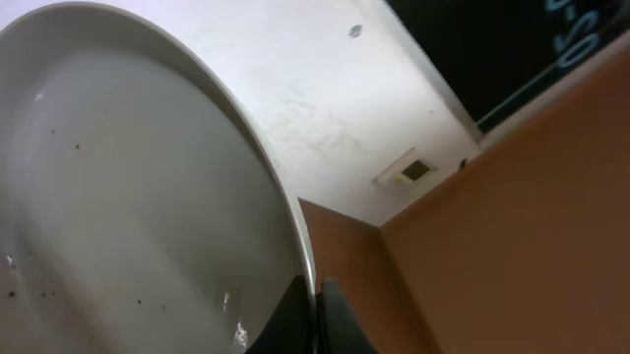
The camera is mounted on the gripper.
Which of these is closer to the viewer: the spot at (543, 245) or the spot at (161, 213)? The spot at (161, 213) is closer to the camera.
Give a pixel on the white dirty plate, and its distance along the optical axis in centimeters. Answer 'NOT_FOUND' if you can't see it. (129, 198), 13.3 cm
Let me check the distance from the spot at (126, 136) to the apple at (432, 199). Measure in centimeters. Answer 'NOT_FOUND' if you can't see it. NOT_FOUND
Compute the depth of the spot at (59, 61) in camera coordinates. Measure in centimeters. 12.7 cm, roughly.
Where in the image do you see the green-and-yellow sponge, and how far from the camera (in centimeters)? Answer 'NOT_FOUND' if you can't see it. NOT_FOUND
